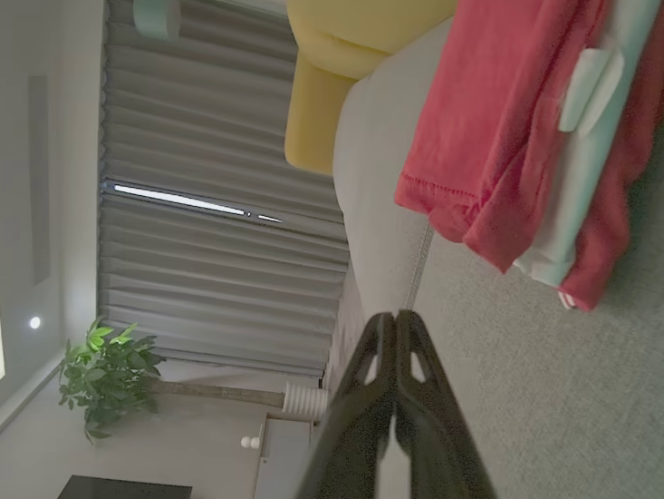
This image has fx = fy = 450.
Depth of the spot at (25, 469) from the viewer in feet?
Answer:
About 9.4 feet from the camera.
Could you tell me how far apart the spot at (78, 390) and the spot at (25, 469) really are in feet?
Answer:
I get 1.9 feet.
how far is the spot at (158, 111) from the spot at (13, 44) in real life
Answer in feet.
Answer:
I'd say 3.0 feet.
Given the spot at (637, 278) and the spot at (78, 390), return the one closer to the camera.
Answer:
That would be the spot at (637, 278).
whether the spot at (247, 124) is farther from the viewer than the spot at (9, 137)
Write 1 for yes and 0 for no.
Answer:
1
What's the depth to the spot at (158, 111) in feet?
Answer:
I'd estimate 11.8 feet.
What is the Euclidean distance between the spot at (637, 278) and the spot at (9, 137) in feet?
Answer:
I'd say 12.3 feet.
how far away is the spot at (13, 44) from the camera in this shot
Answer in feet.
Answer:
Its depth is about 9.8 feet.
